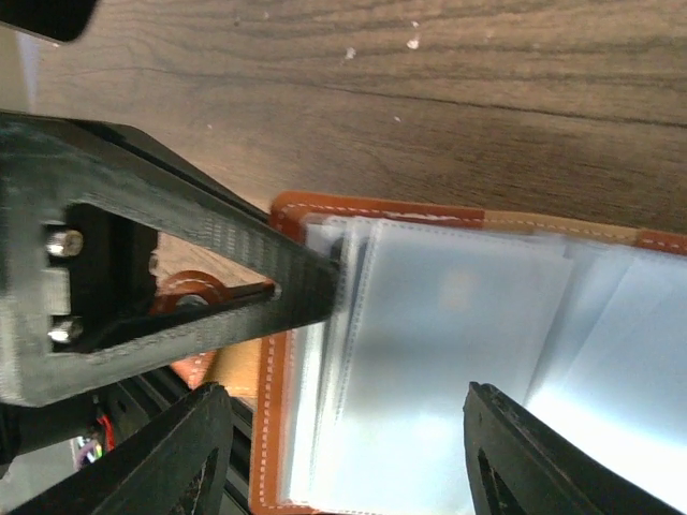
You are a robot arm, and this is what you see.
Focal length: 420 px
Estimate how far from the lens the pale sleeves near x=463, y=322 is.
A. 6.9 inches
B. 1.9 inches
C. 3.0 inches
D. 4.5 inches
D.
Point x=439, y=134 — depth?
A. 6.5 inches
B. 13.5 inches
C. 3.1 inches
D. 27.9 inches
A.
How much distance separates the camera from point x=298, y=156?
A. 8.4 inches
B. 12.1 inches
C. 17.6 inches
A.
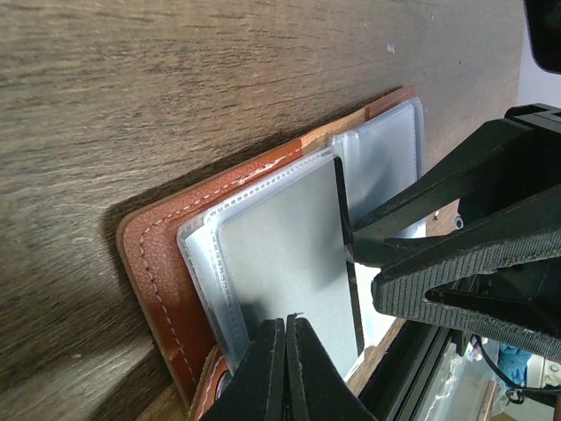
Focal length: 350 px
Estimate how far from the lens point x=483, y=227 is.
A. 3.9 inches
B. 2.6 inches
A.
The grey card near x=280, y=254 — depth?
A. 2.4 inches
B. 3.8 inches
B.
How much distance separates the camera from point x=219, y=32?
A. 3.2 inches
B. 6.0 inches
A.
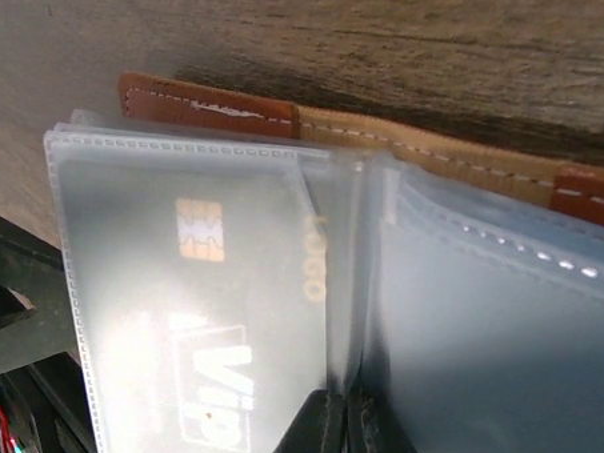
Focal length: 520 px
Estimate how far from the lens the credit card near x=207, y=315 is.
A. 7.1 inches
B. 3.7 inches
B.
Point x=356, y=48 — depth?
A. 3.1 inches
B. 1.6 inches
A.
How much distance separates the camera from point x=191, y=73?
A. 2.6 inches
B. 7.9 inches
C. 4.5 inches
C.
